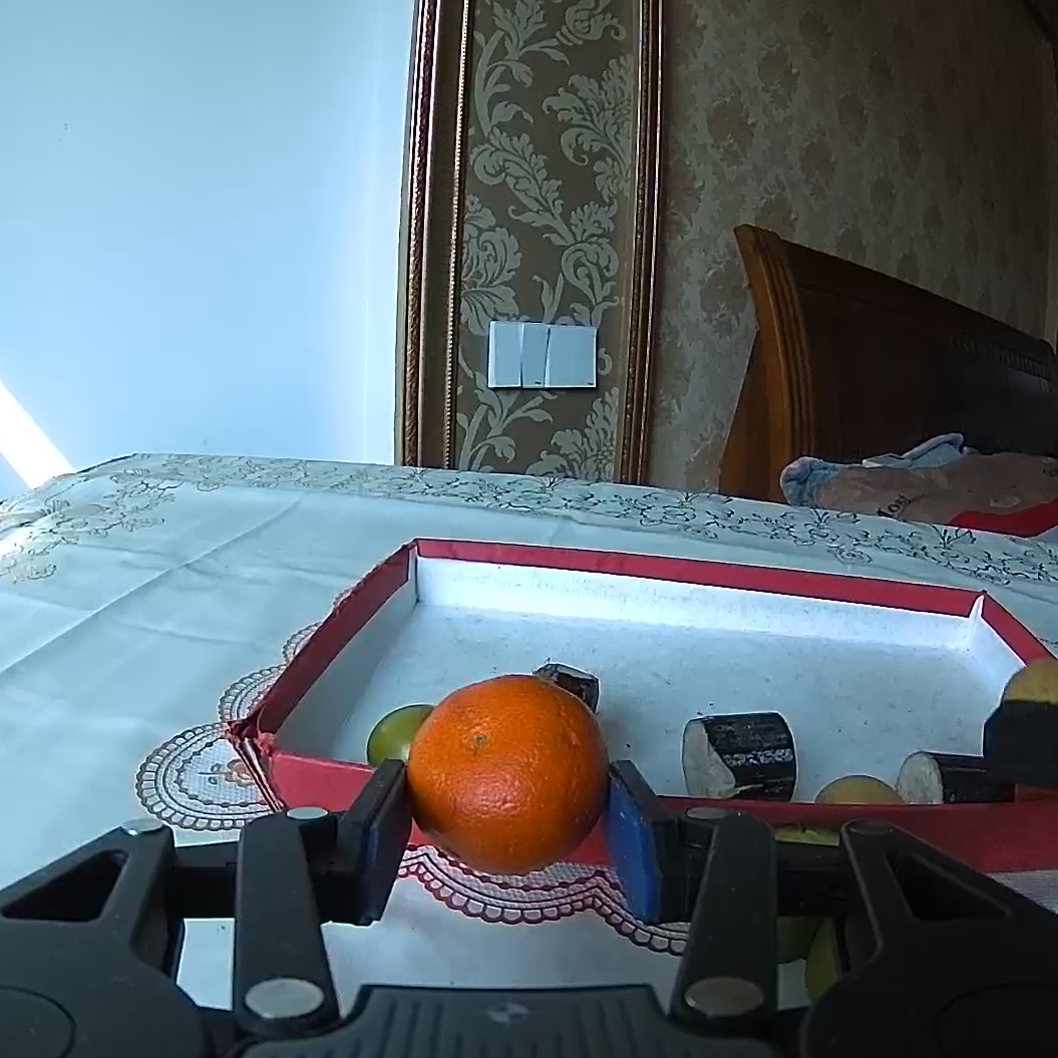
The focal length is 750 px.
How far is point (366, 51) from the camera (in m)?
0.764
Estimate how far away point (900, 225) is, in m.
1.434
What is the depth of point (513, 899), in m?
0.205
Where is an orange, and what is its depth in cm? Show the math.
Pixel: (505, 760)
Opposite edges: (412, 794), (606, 756)
Size in the image = sqrt((606 - 412)**2 + (794 - 756)**2) = 198 px
Physical size ~ 3.9 cm
Distance = focal length * physical size / size in the image = 750 * 3.9 / 198 = 14.8 cm
